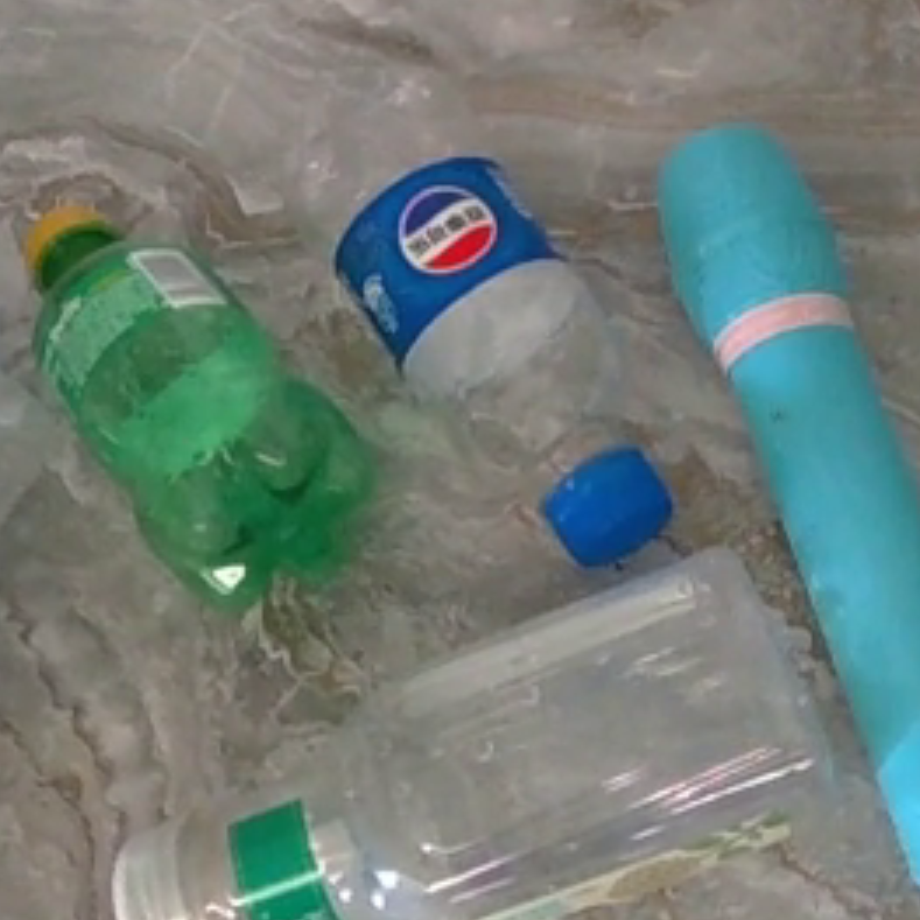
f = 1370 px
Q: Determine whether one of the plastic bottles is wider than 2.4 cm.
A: yes
